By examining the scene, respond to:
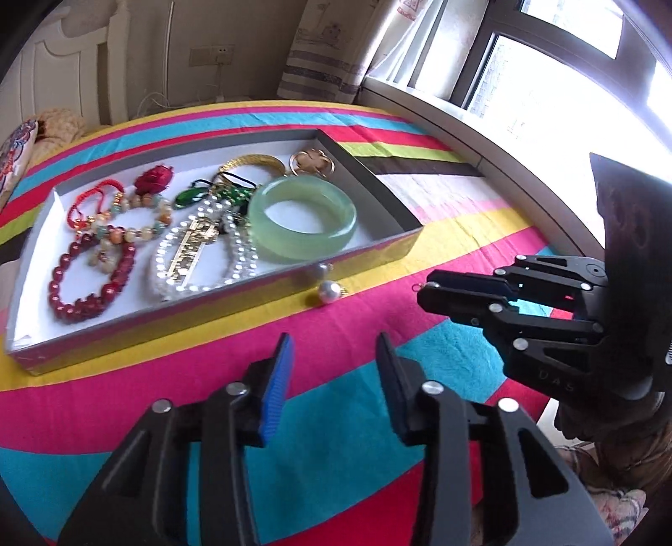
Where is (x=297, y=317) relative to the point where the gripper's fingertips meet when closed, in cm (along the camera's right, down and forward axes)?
(-2.1, -1.2, 1.5)

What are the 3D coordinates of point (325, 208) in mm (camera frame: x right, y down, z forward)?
(-8, -53, 199)

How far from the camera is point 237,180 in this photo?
0.205m

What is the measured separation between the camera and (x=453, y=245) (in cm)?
22.7

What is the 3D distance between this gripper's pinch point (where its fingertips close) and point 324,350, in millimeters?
10

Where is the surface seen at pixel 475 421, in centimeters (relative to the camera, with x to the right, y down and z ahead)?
(4.5, 4.7, 6.5)

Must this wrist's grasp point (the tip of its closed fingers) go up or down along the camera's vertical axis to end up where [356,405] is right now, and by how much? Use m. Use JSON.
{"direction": "down", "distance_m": 0.032}

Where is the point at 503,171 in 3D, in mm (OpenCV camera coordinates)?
(308, -192, 371)

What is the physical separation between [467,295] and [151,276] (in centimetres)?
17.7

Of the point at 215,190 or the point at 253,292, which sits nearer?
the point at 253,292

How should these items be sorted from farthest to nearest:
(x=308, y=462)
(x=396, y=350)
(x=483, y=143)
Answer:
(x=483, y=143) → (x=396, y=350) → (x=308, y=462)

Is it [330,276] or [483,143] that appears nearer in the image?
[330,276]

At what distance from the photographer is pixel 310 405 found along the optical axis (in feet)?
0.382

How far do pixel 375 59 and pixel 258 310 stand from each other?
0.720 m

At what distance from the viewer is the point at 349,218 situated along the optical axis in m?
0.179

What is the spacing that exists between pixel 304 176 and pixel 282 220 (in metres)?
0.041

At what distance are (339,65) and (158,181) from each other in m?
0.755

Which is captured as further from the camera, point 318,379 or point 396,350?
point 396,350

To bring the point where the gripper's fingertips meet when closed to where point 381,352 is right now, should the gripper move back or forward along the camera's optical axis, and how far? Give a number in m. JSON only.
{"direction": "back", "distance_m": 0.023}

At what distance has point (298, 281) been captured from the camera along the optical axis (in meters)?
0.144

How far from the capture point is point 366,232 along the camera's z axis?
200 mm

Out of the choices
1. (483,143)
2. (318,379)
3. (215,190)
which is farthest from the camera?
(483,143)

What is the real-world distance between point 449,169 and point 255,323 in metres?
0.374

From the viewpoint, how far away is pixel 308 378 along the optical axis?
12.5 centimetres

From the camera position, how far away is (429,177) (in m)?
0.314

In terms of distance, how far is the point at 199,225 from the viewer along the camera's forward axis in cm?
15.5

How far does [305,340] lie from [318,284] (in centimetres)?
3.7
